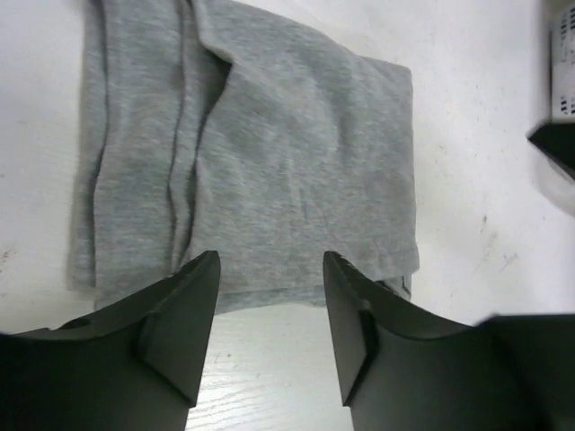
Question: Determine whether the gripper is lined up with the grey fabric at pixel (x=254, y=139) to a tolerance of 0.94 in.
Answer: yes

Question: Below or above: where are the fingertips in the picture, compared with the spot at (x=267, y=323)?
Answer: In the picture, the fingertips are above the spot at (x=267, y=323).

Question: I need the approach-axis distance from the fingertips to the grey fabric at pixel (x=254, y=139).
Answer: About 7.3 cm along the axis.

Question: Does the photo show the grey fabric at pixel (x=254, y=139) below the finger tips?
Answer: No.

